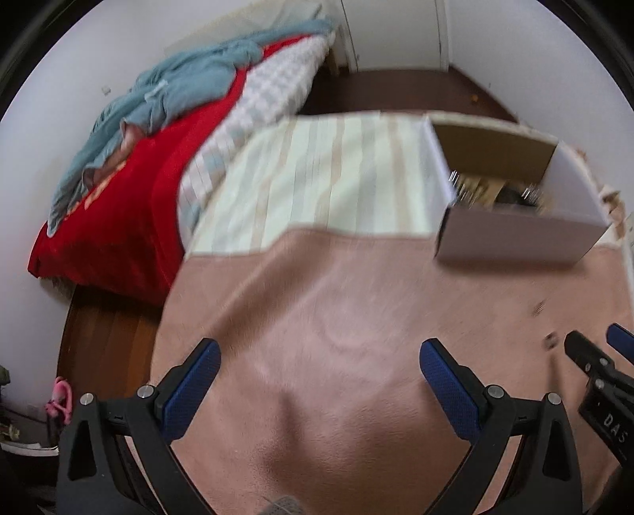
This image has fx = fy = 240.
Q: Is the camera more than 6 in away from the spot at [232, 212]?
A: yes
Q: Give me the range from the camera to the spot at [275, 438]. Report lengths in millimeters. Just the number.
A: 150
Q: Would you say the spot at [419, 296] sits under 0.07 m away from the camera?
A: no
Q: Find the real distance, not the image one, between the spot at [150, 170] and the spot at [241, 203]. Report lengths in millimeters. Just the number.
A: 204
